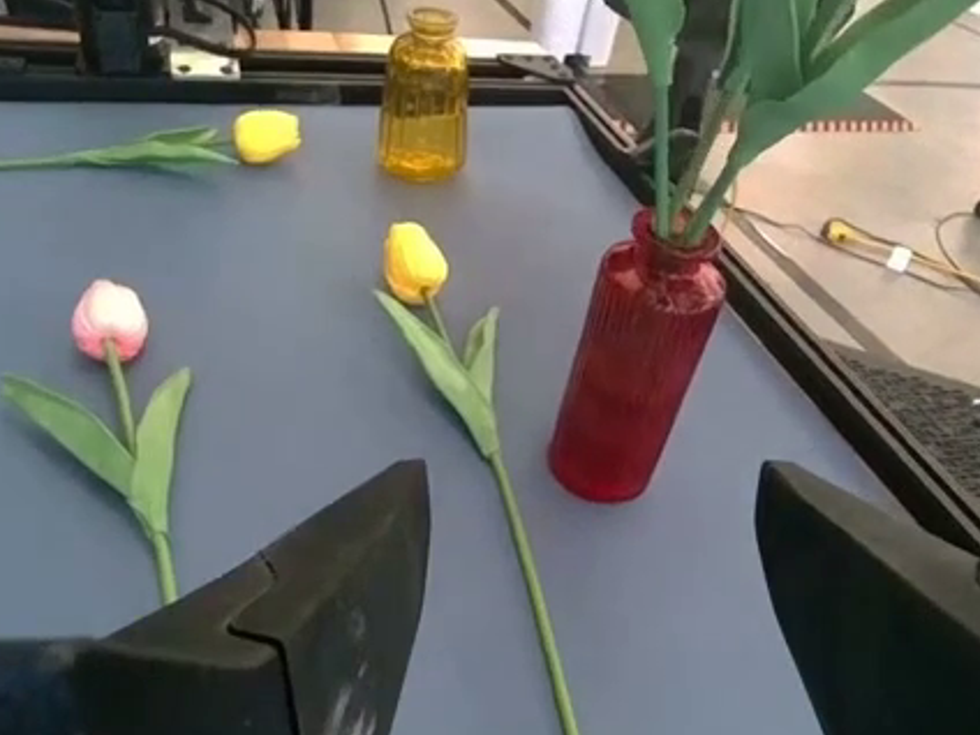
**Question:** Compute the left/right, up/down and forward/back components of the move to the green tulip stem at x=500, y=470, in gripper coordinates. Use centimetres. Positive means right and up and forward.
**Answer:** (-2.4, -11.4, 21.8)

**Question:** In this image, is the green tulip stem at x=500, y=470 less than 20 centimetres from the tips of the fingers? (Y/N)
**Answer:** N

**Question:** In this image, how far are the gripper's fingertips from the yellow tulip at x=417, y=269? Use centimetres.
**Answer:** 32.9

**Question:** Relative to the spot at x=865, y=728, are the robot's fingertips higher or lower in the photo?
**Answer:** higher

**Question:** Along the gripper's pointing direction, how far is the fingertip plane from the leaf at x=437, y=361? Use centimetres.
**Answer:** 25.9

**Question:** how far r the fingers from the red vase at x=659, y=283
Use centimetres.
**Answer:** 19.1

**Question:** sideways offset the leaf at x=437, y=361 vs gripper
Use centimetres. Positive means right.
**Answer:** -5.7

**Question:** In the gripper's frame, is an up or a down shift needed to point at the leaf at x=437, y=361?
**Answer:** down

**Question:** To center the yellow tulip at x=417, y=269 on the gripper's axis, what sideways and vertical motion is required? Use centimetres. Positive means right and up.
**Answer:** (-7.4, -4.0)

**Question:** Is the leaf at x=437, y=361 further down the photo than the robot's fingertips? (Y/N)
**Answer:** N

